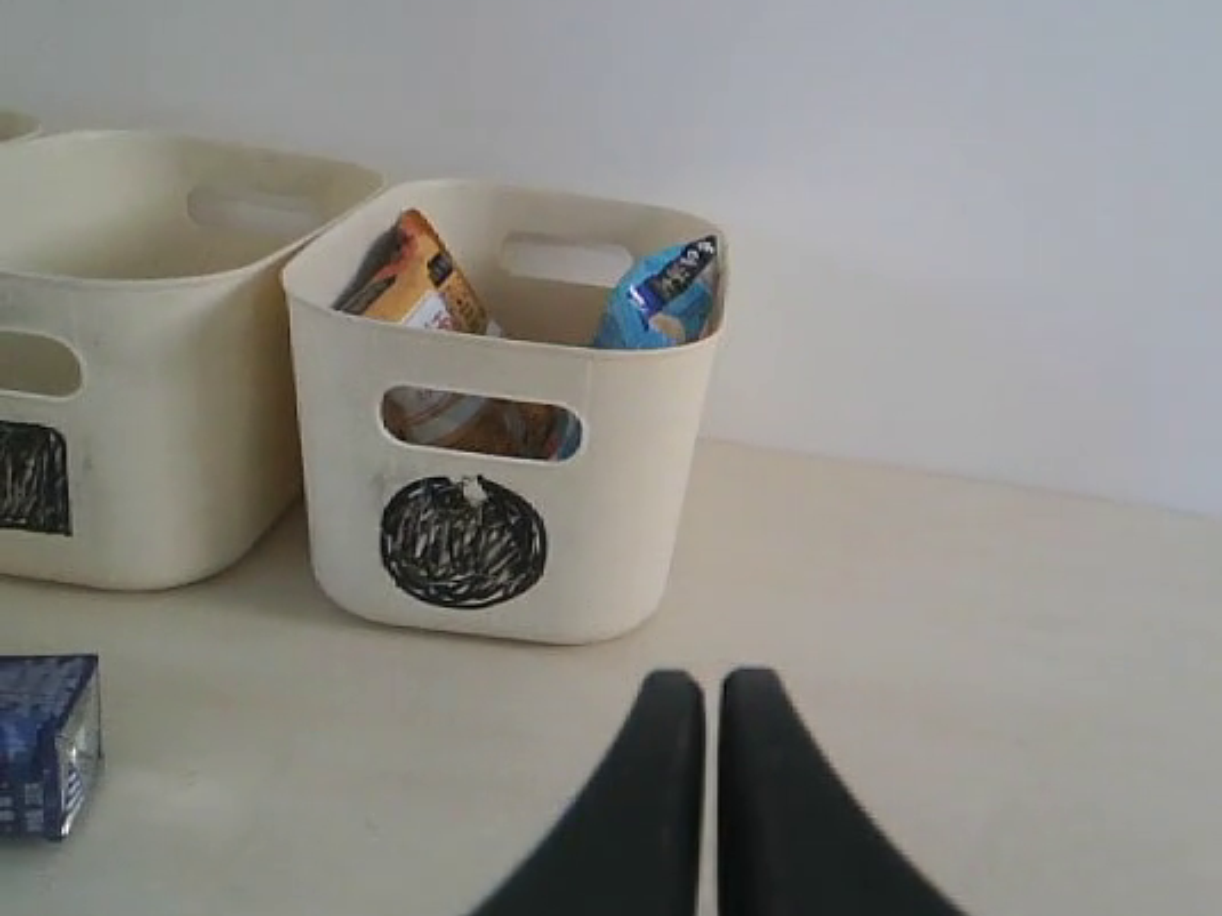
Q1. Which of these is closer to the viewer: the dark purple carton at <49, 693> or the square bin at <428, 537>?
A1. The dark purple carton.

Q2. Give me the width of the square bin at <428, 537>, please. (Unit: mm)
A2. Approx. 157 mm.

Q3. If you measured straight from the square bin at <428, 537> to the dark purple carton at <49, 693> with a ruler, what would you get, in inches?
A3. Approx. 5.6 in.

